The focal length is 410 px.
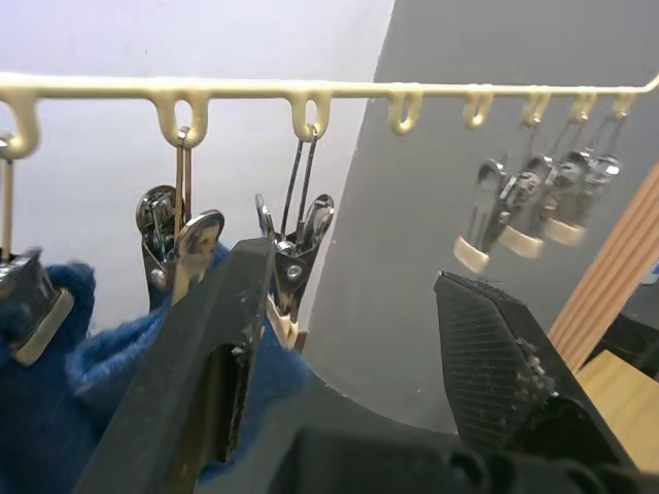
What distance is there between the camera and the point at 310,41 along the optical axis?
845 millimetres

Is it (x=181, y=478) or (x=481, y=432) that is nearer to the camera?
(x=181, y=478)

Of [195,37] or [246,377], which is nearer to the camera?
[246,377]

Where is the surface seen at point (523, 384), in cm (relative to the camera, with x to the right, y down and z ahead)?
(3.3, 2.3, 6.7)

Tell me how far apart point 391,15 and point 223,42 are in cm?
34.7

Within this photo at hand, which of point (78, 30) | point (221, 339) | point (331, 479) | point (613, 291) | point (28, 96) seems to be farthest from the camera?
point (78, 30)

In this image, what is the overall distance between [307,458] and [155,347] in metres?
0.035

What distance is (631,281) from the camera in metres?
0.397

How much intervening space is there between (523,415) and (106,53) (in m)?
0.787

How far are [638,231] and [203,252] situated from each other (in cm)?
42.0

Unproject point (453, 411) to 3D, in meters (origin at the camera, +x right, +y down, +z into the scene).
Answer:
(0.028, 0.035, 0.087)

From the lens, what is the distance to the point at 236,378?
66mm

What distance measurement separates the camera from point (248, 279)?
0.079m

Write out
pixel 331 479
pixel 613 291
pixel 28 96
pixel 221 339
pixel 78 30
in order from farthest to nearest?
1. pixel 78 30
2. pixel 613 291
3. pixel 28 96
4. pixel 221 339
5. pixel 331 479

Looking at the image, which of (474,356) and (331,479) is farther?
(474,356)

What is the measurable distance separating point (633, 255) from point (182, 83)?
0.438 metres

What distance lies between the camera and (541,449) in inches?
2.52

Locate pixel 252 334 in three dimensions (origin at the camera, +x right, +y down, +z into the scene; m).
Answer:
(-0.012, 0.015, 0.067)

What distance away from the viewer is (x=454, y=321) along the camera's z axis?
0.094 meters

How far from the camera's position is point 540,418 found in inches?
2.51

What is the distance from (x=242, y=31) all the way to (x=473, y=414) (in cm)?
83.3

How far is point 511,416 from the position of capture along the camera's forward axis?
0.068 m

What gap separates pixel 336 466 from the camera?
43mm
